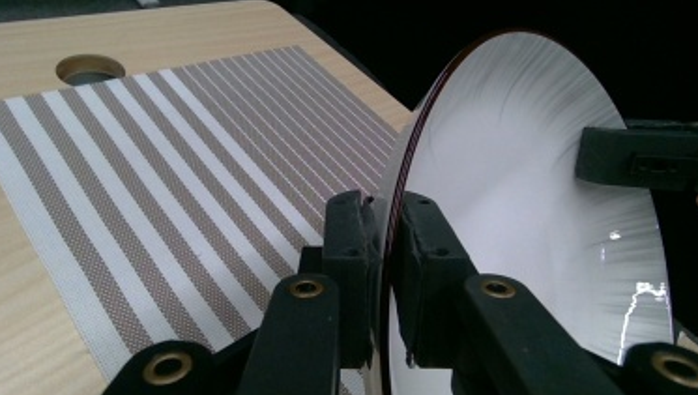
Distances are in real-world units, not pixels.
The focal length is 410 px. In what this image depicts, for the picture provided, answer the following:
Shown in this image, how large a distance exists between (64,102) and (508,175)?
315 millimetres

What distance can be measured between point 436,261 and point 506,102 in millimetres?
99

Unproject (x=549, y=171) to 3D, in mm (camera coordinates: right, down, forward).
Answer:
(88, -11, 180)

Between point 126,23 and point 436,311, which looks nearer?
point 436,311

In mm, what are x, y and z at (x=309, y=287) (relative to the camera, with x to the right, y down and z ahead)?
(-7, 16, 72)

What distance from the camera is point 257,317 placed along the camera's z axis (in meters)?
0.236

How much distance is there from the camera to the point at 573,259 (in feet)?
0.627

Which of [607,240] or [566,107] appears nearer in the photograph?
[566,107]

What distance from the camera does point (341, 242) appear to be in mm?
83

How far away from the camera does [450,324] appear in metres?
0.076

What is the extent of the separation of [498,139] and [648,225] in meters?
0.096

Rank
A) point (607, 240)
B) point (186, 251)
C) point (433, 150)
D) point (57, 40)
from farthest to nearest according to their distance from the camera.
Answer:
1. point (57, 40)
2. point (186, 251)
3. point (607, 240)
4. point (433, 150)

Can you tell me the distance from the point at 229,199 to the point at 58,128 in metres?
0.131

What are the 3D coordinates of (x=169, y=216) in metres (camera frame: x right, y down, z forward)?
(-0.118, 0.012, 0.264)

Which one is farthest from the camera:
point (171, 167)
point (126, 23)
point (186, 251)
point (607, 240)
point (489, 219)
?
point (126, 23)

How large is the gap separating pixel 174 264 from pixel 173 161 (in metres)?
0.088

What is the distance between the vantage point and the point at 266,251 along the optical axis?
0.269 metres

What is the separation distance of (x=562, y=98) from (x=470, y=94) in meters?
0.055

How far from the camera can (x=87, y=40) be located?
35.7 centimetres

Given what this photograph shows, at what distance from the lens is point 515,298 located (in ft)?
0.220

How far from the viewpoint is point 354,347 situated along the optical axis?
7.7 centimetres

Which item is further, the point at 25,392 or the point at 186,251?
the point at 186,251

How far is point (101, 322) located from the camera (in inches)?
8.23
